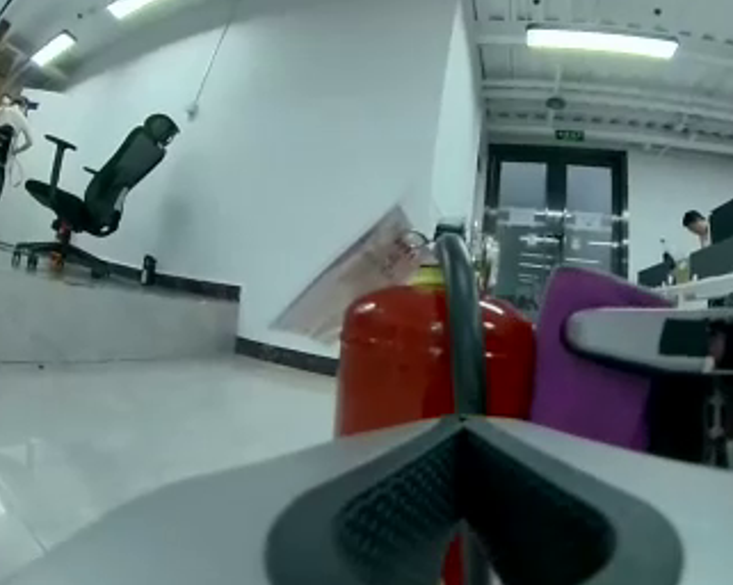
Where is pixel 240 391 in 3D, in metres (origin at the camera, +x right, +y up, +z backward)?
(-0.473, -0.369, -1.310)

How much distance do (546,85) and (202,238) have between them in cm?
319.7

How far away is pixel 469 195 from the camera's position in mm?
2614

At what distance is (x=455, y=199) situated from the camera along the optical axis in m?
2.179

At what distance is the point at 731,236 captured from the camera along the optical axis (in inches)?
57.02

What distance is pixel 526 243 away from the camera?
381.7cm

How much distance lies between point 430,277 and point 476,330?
83mm

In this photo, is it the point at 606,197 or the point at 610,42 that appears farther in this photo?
the point at 606,197

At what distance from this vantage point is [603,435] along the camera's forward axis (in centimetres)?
14.8

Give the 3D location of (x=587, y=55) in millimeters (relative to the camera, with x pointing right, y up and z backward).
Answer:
(1895, 2152, -2224)

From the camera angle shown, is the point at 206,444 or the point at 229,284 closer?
the point at 206,444

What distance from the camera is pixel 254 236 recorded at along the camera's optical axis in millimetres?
2001

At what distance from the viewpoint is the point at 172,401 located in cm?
108.5

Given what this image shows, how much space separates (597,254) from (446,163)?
277.3 cm

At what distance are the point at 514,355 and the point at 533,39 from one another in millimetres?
2709

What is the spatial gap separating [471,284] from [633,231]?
14.247 feet

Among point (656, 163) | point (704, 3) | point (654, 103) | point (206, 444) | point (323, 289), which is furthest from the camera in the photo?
point (656, 163)

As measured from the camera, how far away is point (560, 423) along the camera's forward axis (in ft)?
0.539

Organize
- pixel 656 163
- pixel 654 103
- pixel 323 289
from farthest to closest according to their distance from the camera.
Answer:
pixel 656 163, pixel 654 103, pixel 323 289

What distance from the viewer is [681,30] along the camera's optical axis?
150.9 centimetres

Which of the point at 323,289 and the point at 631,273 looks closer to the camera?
the point at 323,289

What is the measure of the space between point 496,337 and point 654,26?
10.963ft

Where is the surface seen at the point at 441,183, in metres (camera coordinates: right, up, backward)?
(0.397, 0.596, -1.796)
